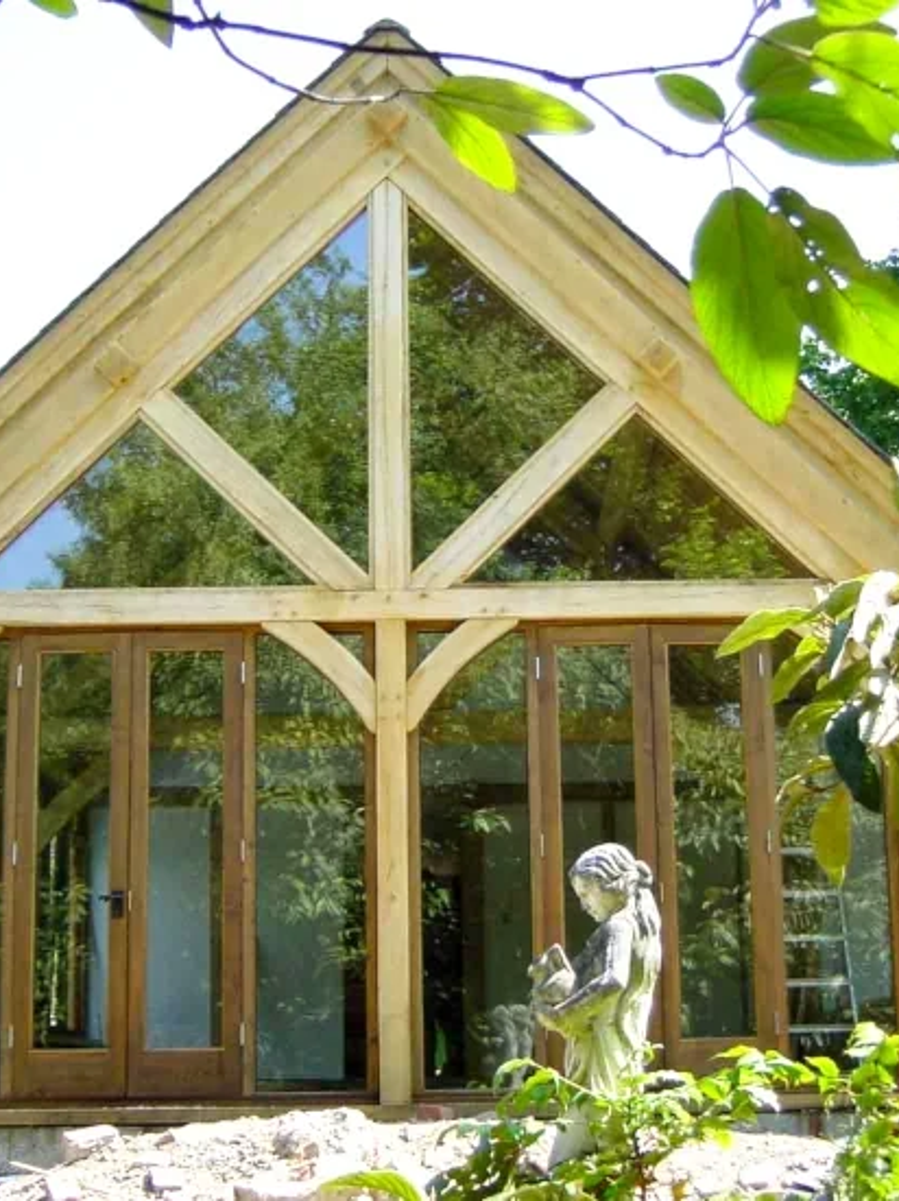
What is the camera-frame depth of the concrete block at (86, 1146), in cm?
914.1
